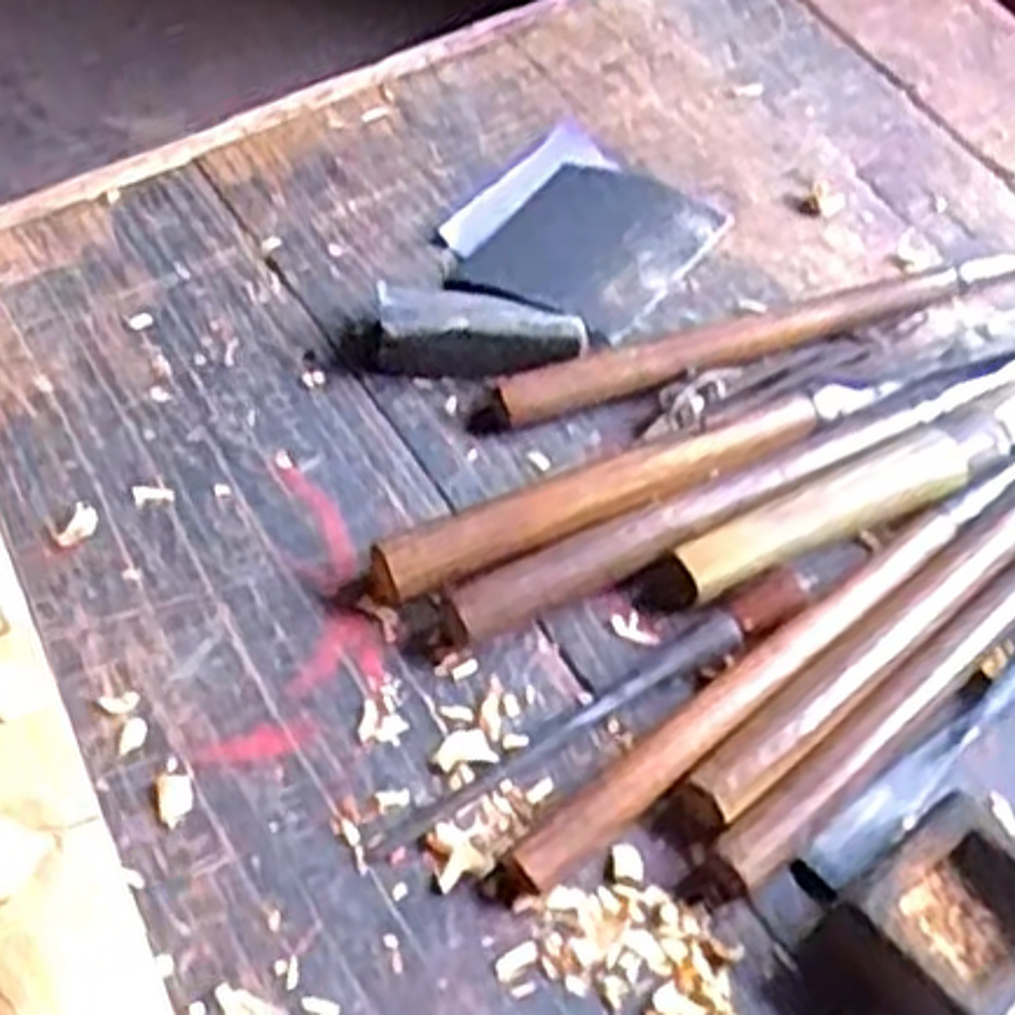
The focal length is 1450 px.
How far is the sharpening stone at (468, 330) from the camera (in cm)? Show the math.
Endpoints: (377, 329), (589, 347)
Actual span ≈ 6.9 cm
Span in the image = √((589 − 377)² + (347 − 329)²) = 213 px
Depth = focal length × actual span ÷ span in the image = 1450 × 6.9 ÷ 213 = 47.0 cm
